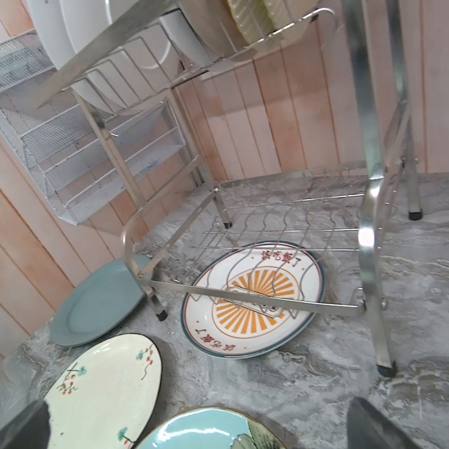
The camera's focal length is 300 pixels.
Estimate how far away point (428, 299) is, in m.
0.324
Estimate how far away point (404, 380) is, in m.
0.275
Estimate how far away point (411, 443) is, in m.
0.075
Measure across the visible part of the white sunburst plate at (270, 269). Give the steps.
Actual size: about 21.3 cm
Edges: (184, 331), (322, 269)
Size in the image = sqrt((322 - 184)^2 + (331 - 269)^2) = 151 px
